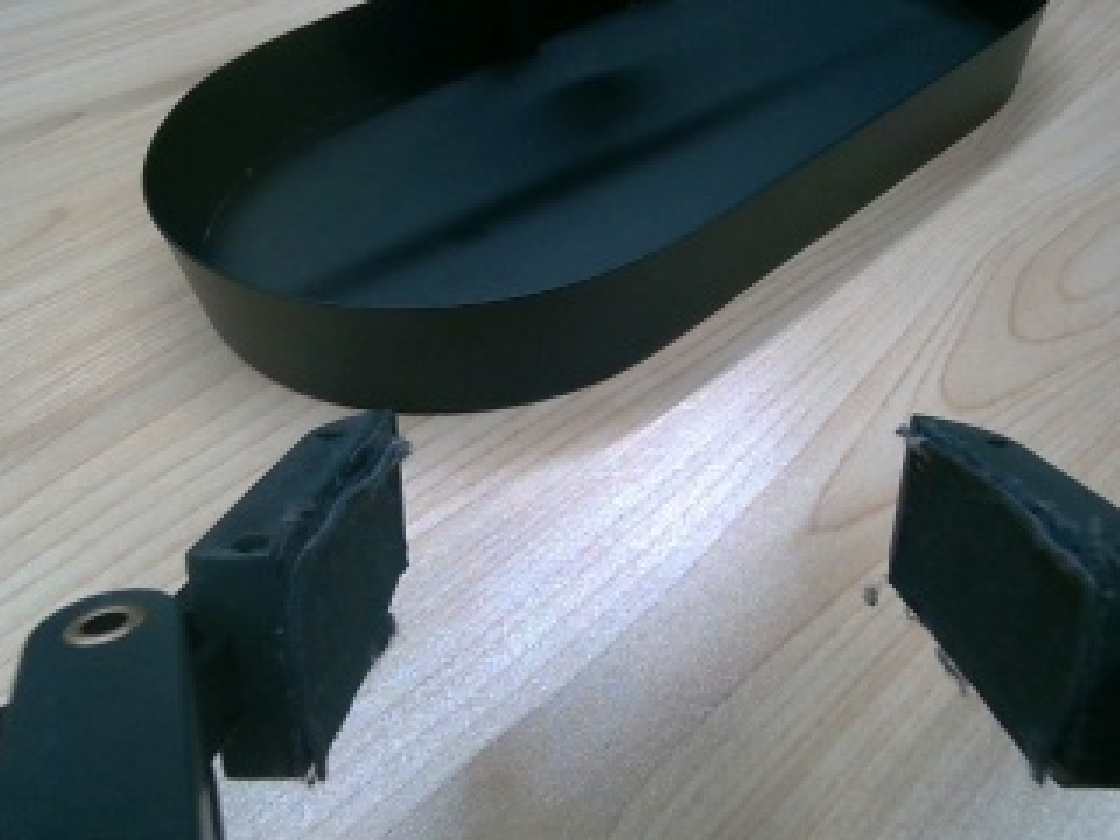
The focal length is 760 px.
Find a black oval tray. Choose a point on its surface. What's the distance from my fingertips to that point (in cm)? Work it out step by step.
Where the fingertips would meet: pixel (642, 471), depth ≈ 11.4 cm
Black oval tray: pixel (414, 358), depth ≈ 15.3 cm
Forward = object depth - fingertip depth = 15.3 - 11.4 = 3.9 cm
Right of the fingertips ≈ -4.2 cm
Down from the fingertips ≈ -2.0 cm
Total distance = sqrt(forward^2 + right^2 + down^2) = sqrt(3.9^2 + (-4.2)^2 + (-2.0)^2) = 6.1 cm
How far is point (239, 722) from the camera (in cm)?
7.4
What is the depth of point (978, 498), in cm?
7.8
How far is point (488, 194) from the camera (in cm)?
21.9
